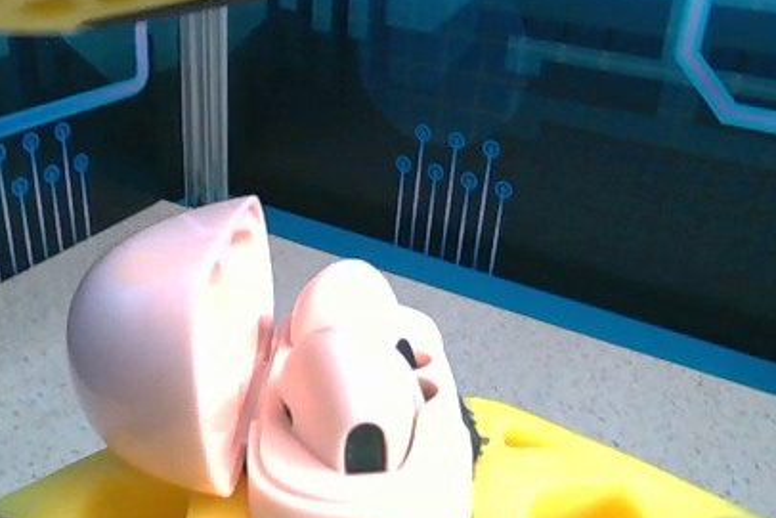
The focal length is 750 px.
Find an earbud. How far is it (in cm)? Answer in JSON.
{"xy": [348, 390], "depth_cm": 6.3}
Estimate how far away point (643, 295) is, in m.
0.698
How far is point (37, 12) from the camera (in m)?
0.126
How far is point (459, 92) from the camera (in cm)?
73.0
